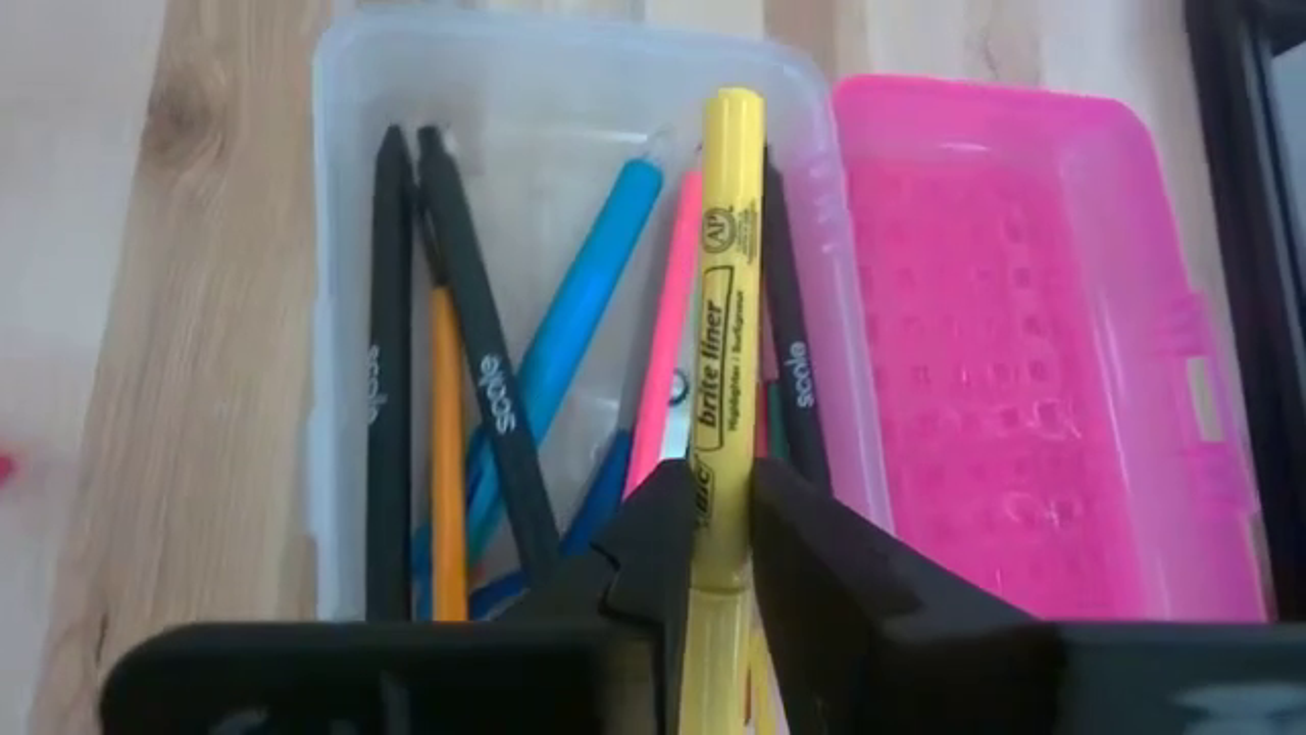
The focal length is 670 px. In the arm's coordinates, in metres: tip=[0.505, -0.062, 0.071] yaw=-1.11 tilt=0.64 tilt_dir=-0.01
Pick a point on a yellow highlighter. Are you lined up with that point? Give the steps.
Yellow highlighter: at (719, 307)
Spot straight below the gripper: (719, 484)
Offset right in the picture ≈ -0.005 m
Offset up in the picture ≈ 0.025 m
Picture right, in the arm's axes = (cos(yaw), sin(yaw)) = (cos(-1.11), sin(-1.11)) = (0.445, -0.896)
Picture up, in the arm's axes = (-sin(yaw), cos(yaw)) = (0.896, 0.445)
Move = offset right * picture right + offset up * picture up = -0.005 * (0.445, -0.896) + 0.025 * (0.896, 0.445) = (0.020, 0.016) m
Goal = tip + move = (0.505, -0.062) + (0.020, 0.016) = (0.525, -0.046) m
Distance to move = sqrt(0.020^2 + 0.016^2) = 0.026 m
Lined up (within 0.02 m)? 0.026 >= 0.02, so no
